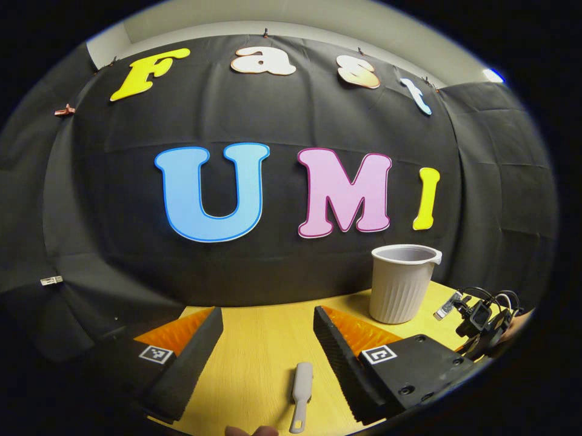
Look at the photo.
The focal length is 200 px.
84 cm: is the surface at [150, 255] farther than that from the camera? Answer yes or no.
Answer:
No.
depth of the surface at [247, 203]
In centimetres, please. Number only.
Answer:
47.8
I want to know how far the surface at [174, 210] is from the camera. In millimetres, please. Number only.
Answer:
427
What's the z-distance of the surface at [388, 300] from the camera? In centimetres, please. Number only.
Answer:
47.0
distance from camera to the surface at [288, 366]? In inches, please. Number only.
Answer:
12.8
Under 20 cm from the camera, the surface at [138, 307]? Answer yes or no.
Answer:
No.
